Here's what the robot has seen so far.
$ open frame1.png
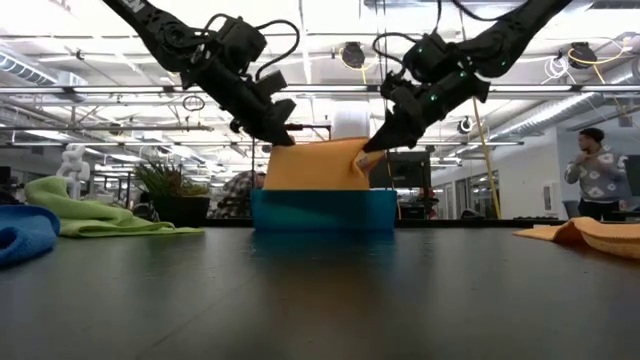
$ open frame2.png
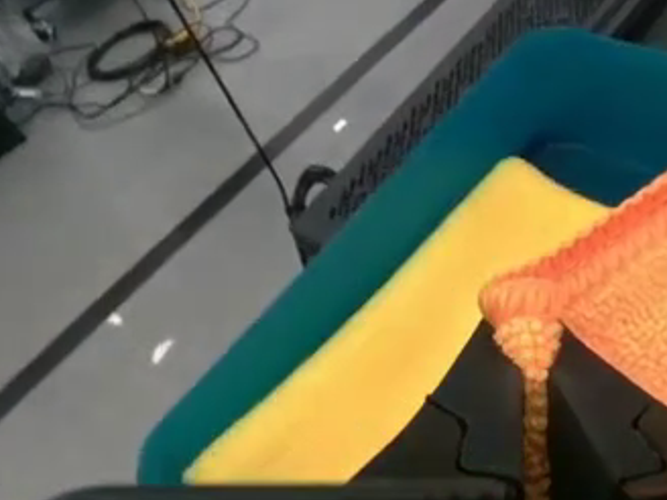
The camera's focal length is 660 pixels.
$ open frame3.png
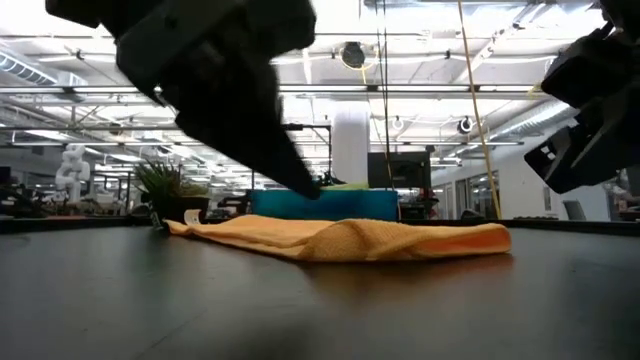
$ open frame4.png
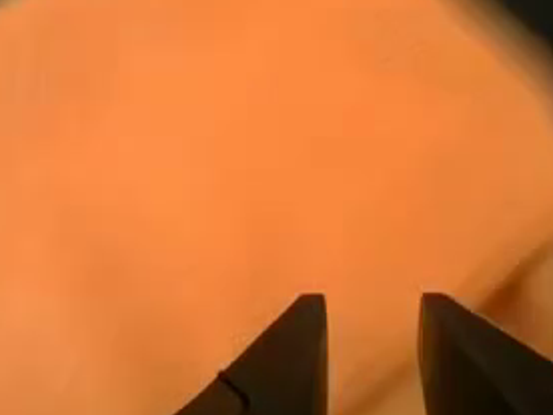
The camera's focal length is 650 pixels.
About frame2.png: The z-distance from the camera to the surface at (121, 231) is 1.85 m.
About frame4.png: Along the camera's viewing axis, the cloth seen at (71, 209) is 0.15 m out.
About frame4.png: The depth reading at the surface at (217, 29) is 0.16 m.
